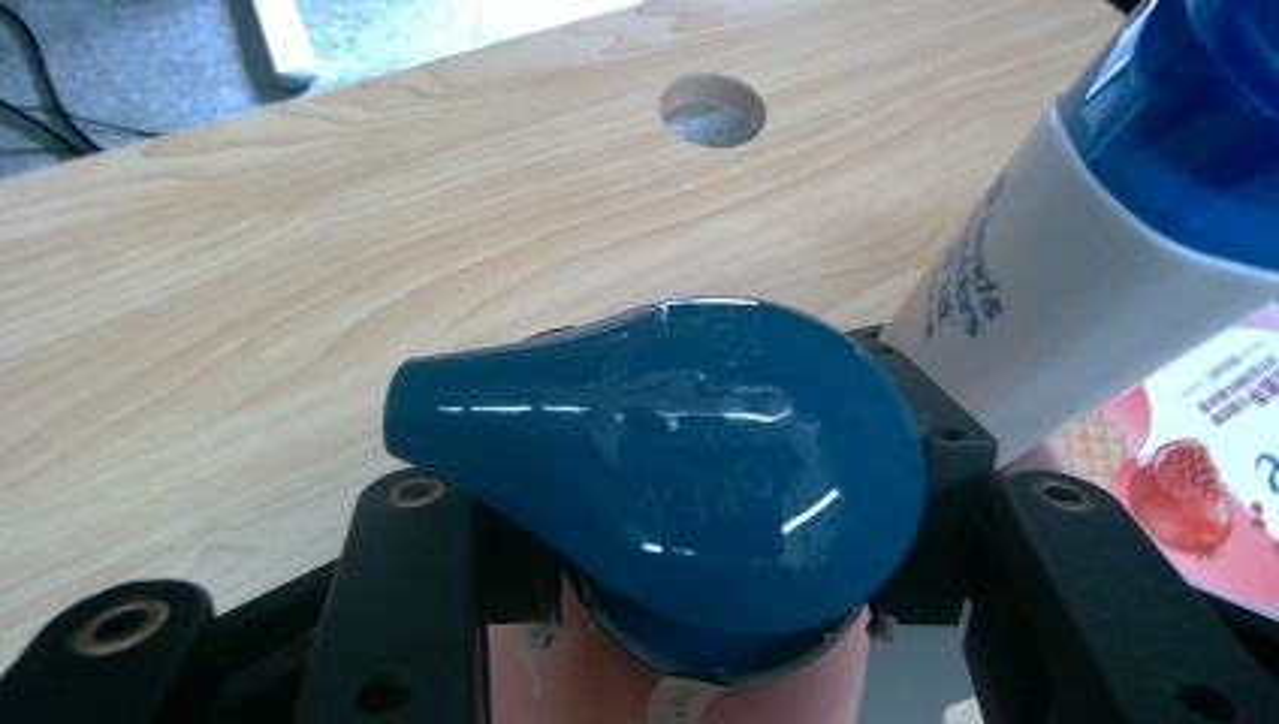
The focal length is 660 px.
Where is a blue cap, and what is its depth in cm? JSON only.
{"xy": [1168, 110], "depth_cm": 8.3}
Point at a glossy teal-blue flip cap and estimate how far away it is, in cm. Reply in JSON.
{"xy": [686, 435], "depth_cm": 7.0}
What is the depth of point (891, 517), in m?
0.071
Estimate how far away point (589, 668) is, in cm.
8.6
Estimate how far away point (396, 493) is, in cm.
7.6
